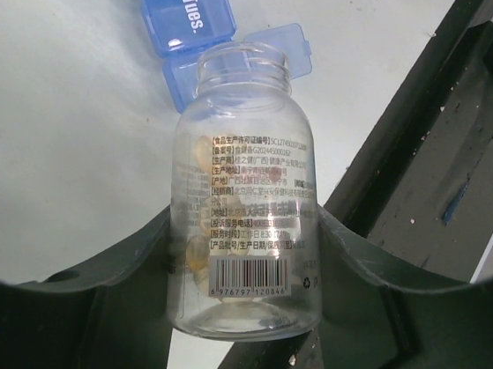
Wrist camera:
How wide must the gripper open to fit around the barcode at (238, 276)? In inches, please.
Just about 0.4 in.
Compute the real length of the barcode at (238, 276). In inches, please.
I'd say 0.9 in.
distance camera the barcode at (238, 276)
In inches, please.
I'd estimate 3.9 in.
